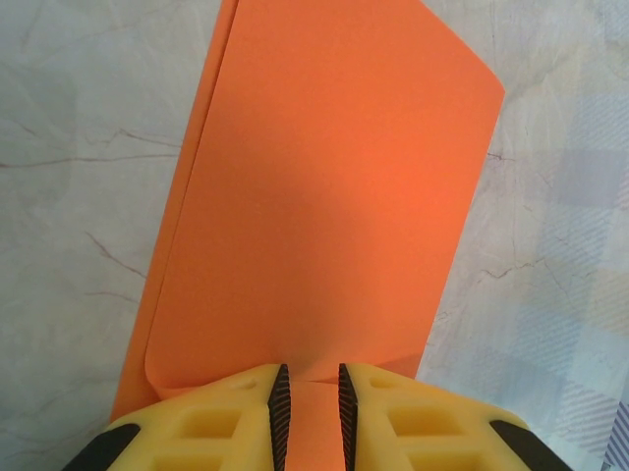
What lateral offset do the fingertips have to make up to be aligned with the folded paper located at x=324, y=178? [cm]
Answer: Right by 0.3 centimeters
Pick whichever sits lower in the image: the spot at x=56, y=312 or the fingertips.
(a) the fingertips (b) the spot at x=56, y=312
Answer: (a)
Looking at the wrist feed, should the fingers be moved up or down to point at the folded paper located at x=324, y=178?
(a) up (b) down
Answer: (a)
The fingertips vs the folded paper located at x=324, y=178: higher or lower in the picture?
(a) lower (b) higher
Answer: (a)
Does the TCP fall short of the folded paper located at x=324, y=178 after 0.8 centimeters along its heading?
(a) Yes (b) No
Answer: (a)
